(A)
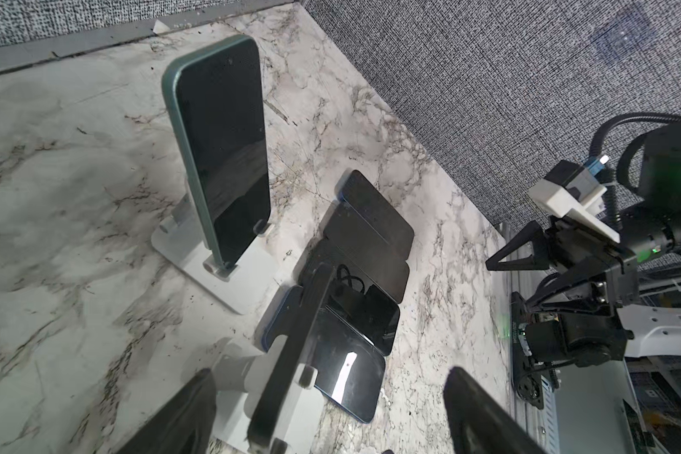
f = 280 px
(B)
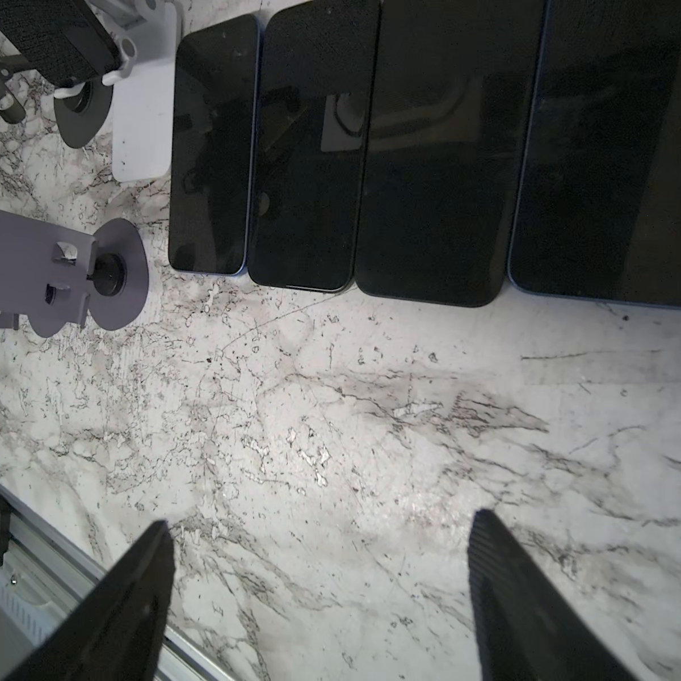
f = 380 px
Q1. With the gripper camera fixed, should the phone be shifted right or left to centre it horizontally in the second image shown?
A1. Right

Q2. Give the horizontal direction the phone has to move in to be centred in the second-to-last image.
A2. Right

